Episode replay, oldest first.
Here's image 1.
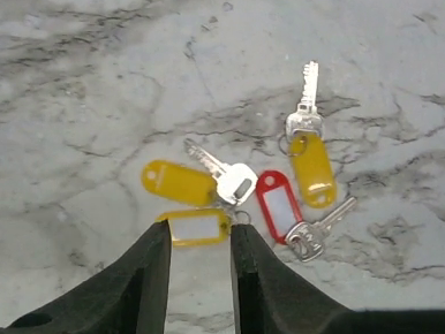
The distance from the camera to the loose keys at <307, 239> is 28.9 cm.
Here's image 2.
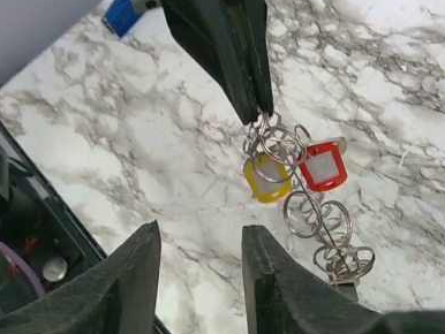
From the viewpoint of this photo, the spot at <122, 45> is 67.8 cm away.
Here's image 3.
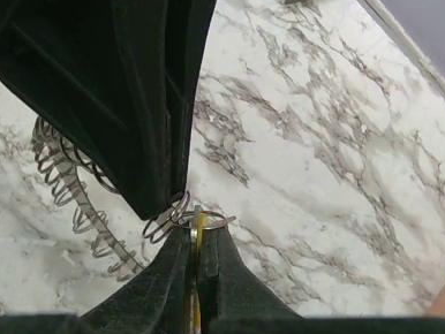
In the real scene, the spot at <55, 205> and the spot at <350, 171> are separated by 34.8 cm, point to point.
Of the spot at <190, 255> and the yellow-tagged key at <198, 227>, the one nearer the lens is the spot at <190, 255>.
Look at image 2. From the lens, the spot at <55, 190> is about 58.7 cm away.
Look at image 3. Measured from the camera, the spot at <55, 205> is 46.0 cm away.
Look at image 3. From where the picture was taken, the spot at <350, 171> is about 56.9 cm away.
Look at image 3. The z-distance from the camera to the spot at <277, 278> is 50.0 cm.
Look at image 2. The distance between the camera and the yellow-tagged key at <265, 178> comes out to 22.5 cm.
